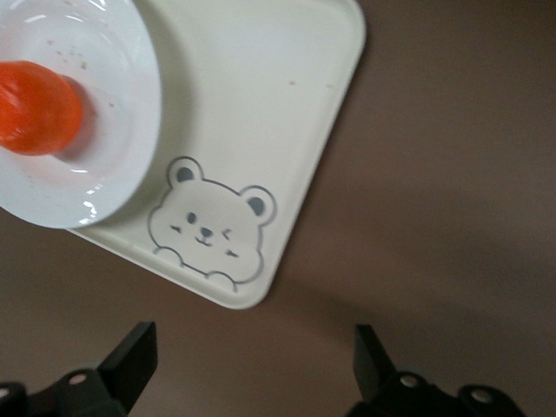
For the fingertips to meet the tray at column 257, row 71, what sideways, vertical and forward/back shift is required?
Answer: Left by 0.006 m / up by 0.155 m / forward by 0.117 m.
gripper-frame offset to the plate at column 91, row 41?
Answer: Left by 0.152 m / up by 0.191 m / forward by 0.150 m.
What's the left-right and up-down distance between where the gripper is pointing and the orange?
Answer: Left by 0.174 m / up by 0.123 m.
